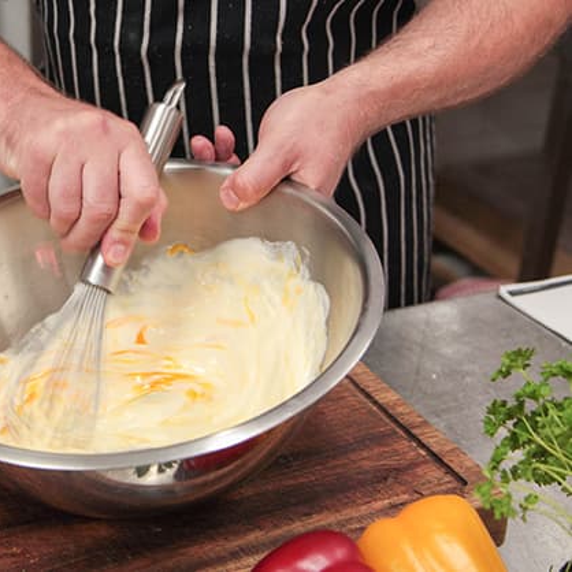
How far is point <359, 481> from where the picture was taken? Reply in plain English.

Along the camera's viewing axis, point <359, 481> is 120.9 cm out.

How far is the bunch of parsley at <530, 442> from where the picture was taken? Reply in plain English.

Along the camera's viewing axis, the bunch of parsley at <530, 442> is 106.5 cm out.

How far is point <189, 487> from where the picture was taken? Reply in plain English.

Along the camera's viewing axis, point <189, 487> is 110.6 cm out.

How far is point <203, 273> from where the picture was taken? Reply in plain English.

Along the camera's viewing axis, point <203, 273> is 135.4 cm out.

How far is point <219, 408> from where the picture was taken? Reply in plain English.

Along the camera's viewing axis, point <219, 408> is 123.3 cm out.

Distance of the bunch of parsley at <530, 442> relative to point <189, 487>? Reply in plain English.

Measured in 3D, the distance from point <189, 487> to the bunch of parsley at <530, 442> is 22.5 cm.

